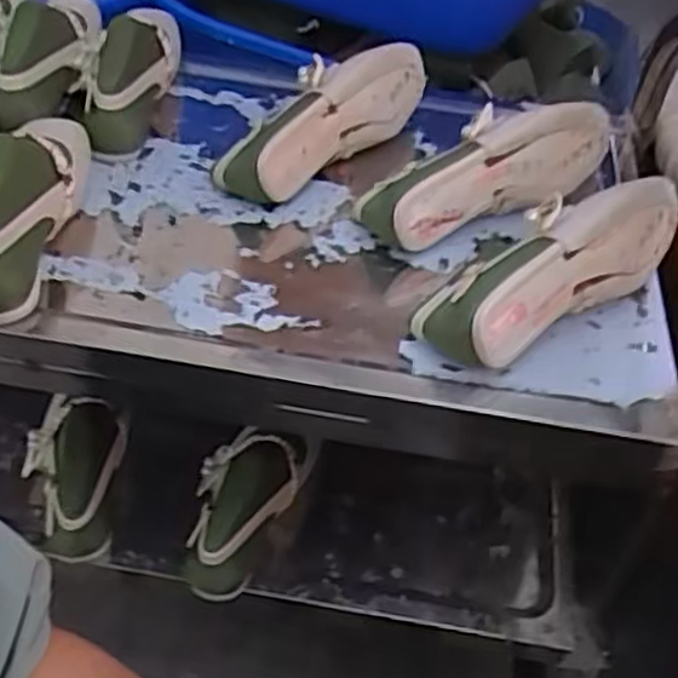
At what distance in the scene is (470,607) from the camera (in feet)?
2.449

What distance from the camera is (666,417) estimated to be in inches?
21.23

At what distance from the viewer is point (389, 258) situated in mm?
674

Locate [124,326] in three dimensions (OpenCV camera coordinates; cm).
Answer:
(-15.1, -0.9, 59.0)

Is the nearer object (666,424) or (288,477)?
(666,424)

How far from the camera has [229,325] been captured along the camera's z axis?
60.6cm

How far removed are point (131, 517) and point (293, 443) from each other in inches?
6.64

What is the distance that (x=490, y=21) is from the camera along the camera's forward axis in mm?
950

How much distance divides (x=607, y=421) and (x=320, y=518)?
0.372 m

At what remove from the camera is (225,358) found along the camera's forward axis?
565mm

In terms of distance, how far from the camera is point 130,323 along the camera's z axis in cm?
59.6

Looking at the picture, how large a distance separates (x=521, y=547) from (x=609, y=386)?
28.6 centimetres

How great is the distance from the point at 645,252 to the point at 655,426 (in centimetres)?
14.4

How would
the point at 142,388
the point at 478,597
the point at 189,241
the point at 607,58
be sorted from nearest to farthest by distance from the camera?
the point at 142,388 → the point at 189,241 → the point at 478,597 → the point at 607,58

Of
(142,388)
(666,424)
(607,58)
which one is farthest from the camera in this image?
(607,58)

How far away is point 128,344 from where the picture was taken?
1.876 feet

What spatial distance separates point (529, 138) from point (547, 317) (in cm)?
17.9

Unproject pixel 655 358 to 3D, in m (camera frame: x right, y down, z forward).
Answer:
(0.227, 0.014, 0.593)

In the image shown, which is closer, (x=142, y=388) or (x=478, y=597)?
(x=142, y=388)

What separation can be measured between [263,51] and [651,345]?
56.3 centimetres

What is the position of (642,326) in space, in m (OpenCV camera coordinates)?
(0.225, -0.009, 0.614)

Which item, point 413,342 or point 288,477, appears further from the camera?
point 288,477

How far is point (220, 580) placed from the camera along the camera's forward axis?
0.740 m
